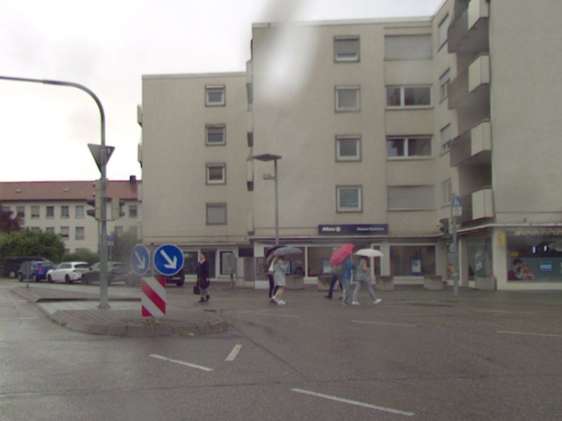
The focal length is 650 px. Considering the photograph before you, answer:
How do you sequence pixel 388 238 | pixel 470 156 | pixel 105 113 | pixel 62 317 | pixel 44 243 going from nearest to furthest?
pixel 62 317
pixel 105 113
pixel 470 156
pixel 388 238
pixel 44 243

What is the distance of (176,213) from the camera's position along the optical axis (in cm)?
4558

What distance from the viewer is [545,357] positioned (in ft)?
30.2

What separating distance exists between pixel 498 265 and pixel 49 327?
2102 cm

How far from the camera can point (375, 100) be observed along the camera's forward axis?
37393 mm

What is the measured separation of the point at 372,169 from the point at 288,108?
569 cm

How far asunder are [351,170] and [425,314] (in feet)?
74.1

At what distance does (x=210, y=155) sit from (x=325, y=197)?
12156 millimetres

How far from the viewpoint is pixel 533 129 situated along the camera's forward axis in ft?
93.2

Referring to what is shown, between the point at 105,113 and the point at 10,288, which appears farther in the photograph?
the point at 10,288

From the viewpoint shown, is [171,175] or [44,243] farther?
[44,243]

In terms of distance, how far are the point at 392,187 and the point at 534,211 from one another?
9935mm

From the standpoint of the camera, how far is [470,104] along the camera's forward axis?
109 ft

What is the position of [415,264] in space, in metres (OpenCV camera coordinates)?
(7.26, 2.89, 37.06)

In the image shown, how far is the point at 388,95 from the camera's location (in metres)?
37.9

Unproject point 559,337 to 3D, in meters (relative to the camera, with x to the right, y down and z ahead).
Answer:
(4.48, 2.02, 11.18)

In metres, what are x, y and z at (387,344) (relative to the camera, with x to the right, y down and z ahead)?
(1.60, 2.01, 10.22)

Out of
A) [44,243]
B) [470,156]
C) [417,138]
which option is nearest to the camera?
[470,156]

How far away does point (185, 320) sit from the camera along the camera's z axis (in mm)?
11954

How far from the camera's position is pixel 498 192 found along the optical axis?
28203 millimetres

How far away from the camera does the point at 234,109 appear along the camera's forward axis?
46.3 meters

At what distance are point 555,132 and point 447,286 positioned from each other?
755cm

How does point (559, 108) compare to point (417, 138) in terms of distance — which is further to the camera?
point (417, 138)
